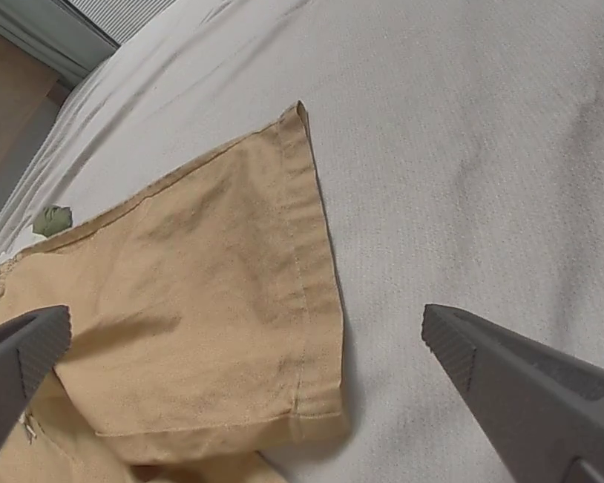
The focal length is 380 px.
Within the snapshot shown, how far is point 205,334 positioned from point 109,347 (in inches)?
2.81

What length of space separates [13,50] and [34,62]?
94 mm

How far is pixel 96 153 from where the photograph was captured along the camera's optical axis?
0.61m

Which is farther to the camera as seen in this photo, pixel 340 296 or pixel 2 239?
pixel 2 239

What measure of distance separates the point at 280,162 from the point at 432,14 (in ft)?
0.53

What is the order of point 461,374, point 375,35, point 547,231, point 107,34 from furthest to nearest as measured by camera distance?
point 107,34, point 375,35, point 547,231, point 461,374

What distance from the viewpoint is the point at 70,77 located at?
1.20 m

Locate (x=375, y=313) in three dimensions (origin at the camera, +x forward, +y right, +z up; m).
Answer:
(0.189, 0.035, -0.035)

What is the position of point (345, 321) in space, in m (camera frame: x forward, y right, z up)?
(0.197, 0.021, -0.040)

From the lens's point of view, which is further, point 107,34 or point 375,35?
point 107,34

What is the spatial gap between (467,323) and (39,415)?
403 millimetres

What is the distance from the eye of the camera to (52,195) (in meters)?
0.65

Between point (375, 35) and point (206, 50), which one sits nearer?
point (375, 35)

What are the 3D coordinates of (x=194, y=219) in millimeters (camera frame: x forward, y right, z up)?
(305, -86, 16)

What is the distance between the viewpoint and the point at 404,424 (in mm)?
159

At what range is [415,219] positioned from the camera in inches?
7.73

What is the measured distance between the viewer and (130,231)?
0.36 metres

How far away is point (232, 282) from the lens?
10.10 inches

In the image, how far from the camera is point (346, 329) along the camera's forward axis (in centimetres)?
19.5

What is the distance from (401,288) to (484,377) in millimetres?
104

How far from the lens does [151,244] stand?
314mm

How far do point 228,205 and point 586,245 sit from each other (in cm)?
22.9

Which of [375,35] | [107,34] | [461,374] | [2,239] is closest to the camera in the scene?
[461,374]
